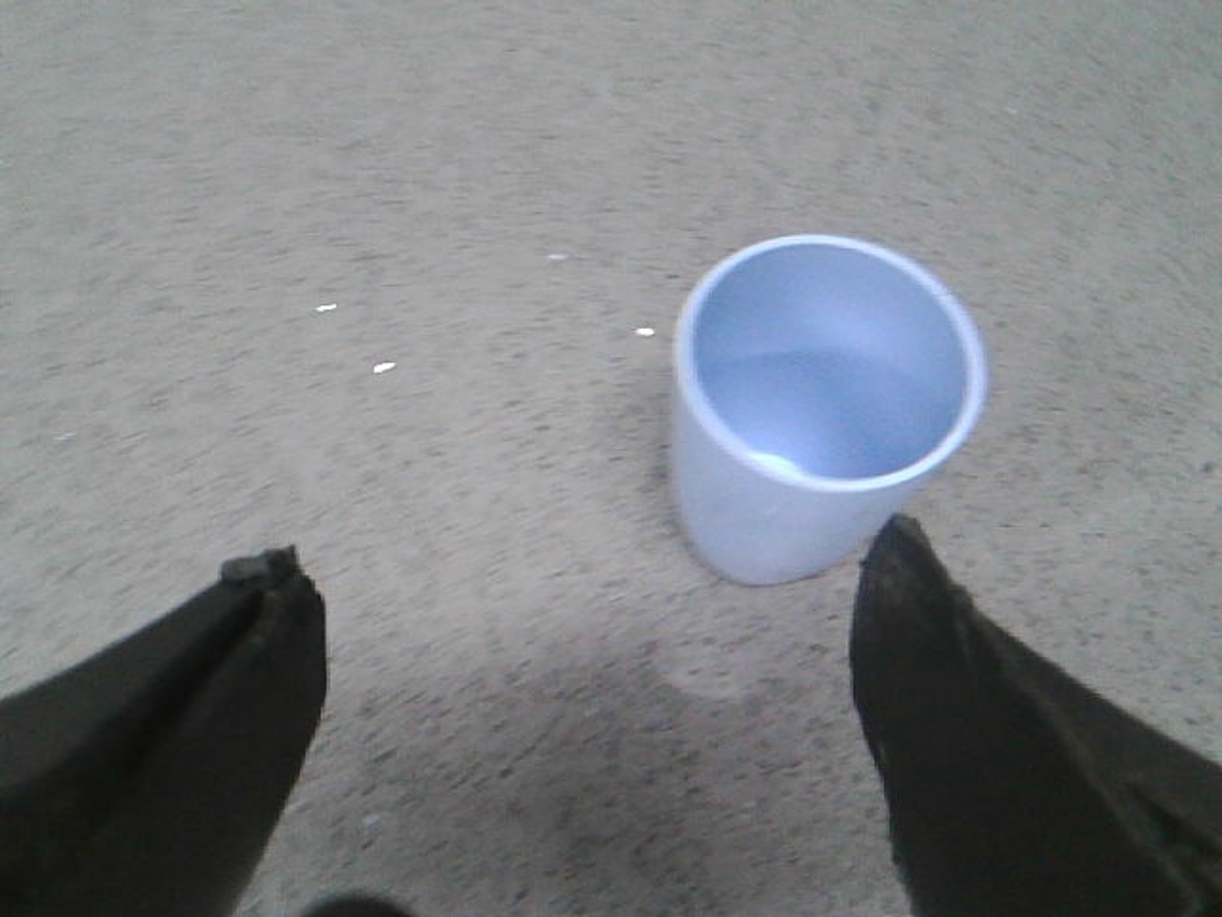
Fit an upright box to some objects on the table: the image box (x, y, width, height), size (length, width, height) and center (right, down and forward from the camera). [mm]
light blue cup: [670, 235, 317, 350]; [77, 76, 107]; [55, -2, 287] mm

